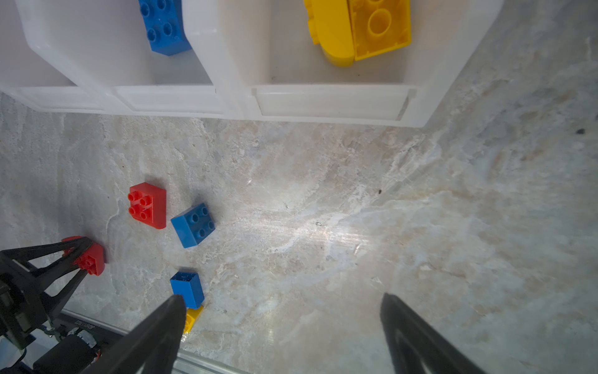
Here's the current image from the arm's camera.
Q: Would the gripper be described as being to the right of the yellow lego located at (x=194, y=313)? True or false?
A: True.
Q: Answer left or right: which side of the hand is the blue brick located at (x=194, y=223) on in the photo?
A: Left.
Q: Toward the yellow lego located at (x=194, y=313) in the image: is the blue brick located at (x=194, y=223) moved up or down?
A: Down.
